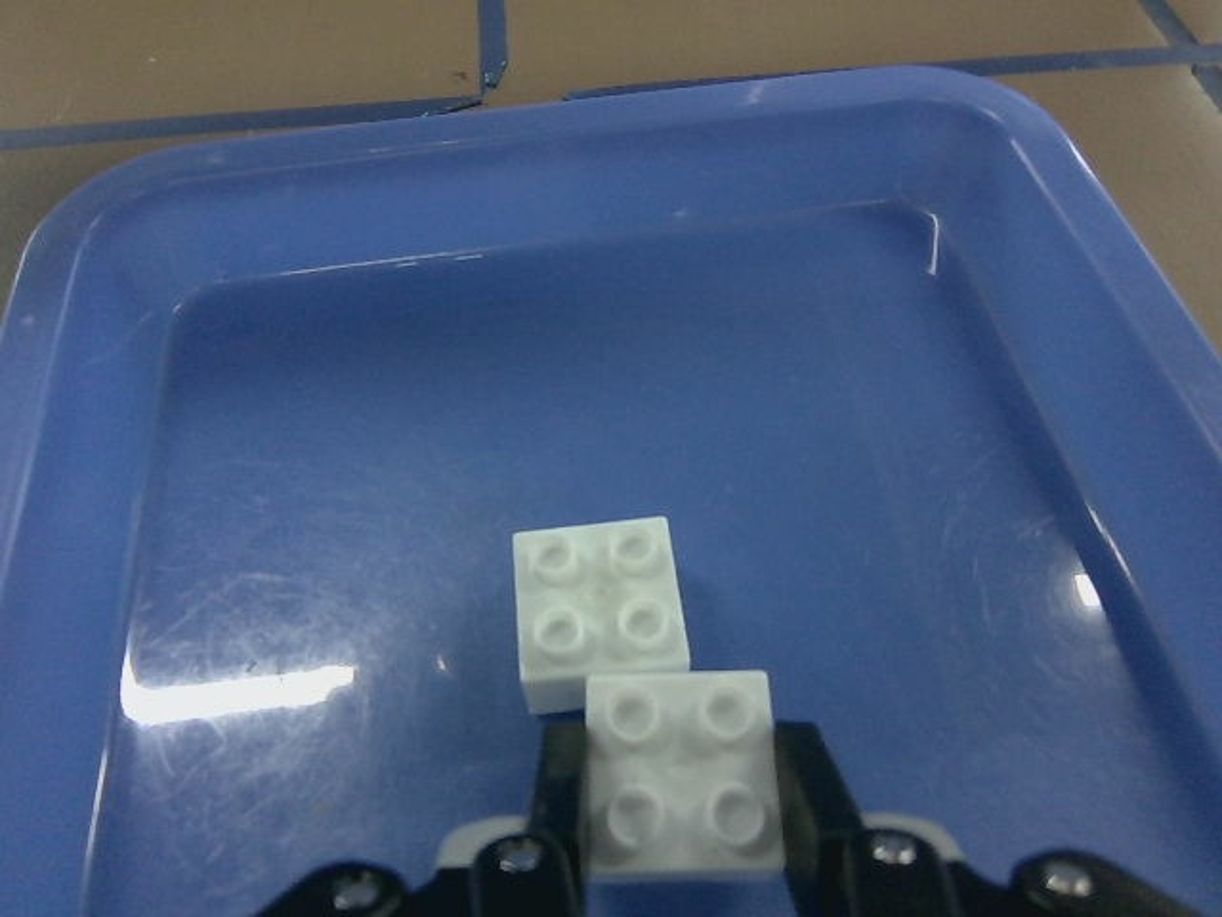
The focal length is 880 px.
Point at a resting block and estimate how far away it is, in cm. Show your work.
Location: (598, 614)
Endpoints: (518, 624), (680, 601)
Span in pixels = sqrt((680 - 518)^2 + (624 - 601)^2) = 164 px
Actual span ≈ 3.2 cm
Depth = focal length * actual span / span in pixels = 880 * 3.2 / 164 = 17.2 cm
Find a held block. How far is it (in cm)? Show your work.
Location: (682, 774)
Endpoints: (680, 672), (684, 876)
Span in pixels = sqrt((684 - 680)^2 + (876 - 672)^2) = 204 px
Actual span ≈ 3.2 cm
Depth = focal length * actual span / span in pixels = 880 * 3.2 / 204 = 13.8 cm
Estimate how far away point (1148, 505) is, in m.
0.189
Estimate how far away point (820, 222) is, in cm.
25.6
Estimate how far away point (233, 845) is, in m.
0.166
